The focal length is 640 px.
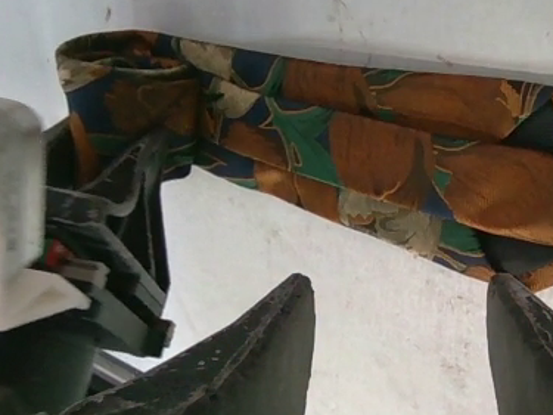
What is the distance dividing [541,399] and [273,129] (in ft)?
0.69

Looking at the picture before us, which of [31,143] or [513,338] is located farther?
[31,143]

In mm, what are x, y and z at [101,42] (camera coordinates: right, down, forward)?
(-78, -75, 310)

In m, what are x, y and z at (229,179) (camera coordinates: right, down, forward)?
(-0.022, -0.014, 0.324)

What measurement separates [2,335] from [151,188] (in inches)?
3.65

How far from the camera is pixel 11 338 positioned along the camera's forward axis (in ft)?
0.68

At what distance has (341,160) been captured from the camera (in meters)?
0.26

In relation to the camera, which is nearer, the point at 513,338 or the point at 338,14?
the point at 513,338

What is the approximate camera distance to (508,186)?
0.21m

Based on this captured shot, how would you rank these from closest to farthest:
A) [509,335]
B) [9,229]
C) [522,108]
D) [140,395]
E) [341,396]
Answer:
[140,395]
[509,335]
[9,229]
[522,108]
[341,396]

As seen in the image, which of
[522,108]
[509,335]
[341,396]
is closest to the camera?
[509,335]

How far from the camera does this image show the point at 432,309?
270mm

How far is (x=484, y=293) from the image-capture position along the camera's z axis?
0.25 meters

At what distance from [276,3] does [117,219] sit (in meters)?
0.11

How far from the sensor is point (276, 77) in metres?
0.28

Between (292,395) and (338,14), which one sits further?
(338,14)

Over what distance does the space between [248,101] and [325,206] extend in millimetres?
57

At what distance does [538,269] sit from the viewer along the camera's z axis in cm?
21.8

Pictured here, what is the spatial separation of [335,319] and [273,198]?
6.7 centimetres

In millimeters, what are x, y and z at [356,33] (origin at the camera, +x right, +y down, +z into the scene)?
(32, -69, 249)

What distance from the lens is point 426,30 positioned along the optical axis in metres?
0.23

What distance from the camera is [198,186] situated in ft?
1.16

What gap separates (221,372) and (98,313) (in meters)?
0.12
